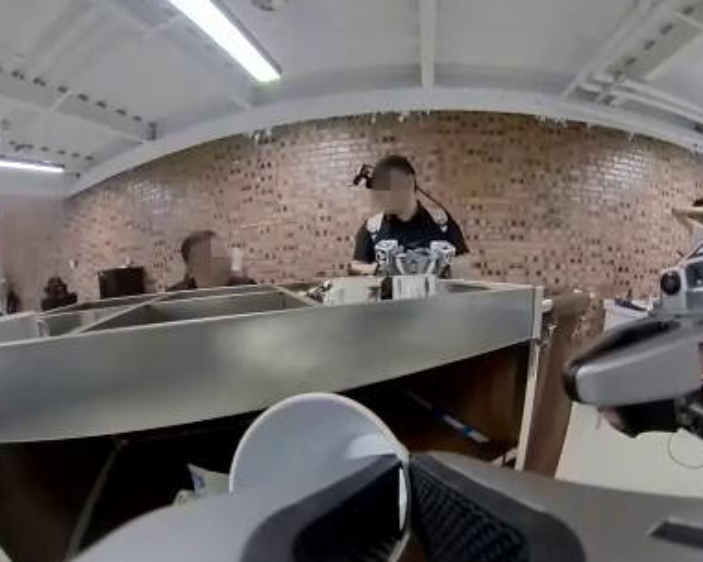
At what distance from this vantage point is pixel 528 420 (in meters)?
0.36

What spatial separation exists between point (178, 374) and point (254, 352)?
0.06m

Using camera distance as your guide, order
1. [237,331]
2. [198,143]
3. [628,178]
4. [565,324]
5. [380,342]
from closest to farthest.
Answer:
[237,331] < [380,342] < [565,324] < [628,178] < [198,143]

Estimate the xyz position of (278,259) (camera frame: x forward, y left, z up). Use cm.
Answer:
(232.4, 60.7, 18.1)

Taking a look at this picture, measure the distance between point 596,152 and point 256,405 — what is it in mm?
2787

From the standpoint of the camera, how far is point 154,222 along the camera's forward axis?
257.1 centimetres

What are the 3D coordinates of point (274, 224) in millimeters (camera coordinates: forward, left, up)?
(2309, 637, 471)

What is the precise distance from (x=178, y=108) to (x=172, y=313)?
2.90 metres

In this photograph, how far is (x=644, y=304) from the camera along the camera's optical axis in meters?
1.65

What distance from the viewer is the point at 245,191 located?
7.689ft

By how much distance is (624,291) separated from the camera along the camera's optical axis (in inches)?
67.46

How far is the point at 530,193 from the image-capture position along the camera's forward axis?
73.41 inches

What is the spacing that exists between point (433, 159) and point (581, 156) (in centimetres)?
122.9

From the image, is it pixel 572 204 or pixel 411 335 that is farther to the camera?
pixel 572 204

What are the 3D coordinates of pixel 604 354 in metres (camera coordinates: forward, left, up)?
(0.117, -0.143, -0.039)

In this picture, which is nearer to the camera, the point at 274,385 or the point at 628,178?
the point at 274,385

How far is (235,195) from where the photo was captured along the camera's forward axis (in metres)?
2.36

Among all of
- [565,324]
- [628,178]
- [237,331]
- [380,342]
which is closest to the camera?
[237,331]

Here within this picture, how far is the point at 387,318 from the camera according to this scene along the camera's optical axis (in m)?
0.24

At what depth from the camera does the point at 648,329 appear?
12.6cm

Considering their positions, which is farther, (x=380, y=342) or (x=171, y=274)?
(x=171, y=274)

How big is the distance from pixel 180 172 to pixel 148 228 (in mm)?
651

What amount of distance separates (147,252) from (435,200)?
280.2 cm
